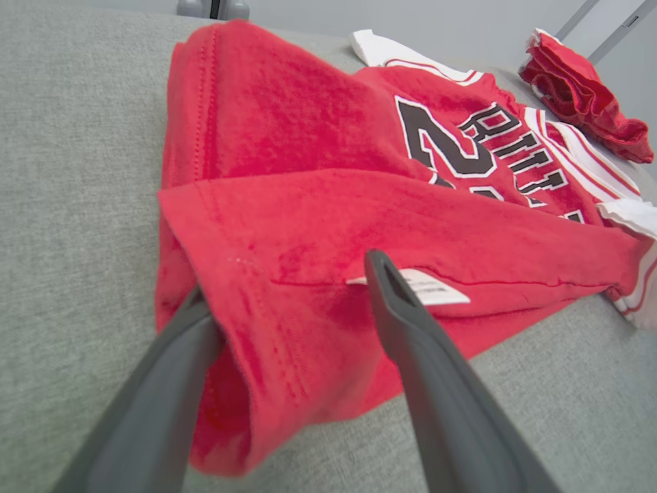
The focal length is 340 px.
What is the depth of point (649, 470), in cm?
16.7
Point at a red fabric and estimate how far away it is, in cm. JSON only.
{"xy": [558, 72], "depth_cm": 38.6}
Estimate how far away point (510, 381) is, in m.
0.159
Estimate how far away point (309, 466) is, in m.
0.112
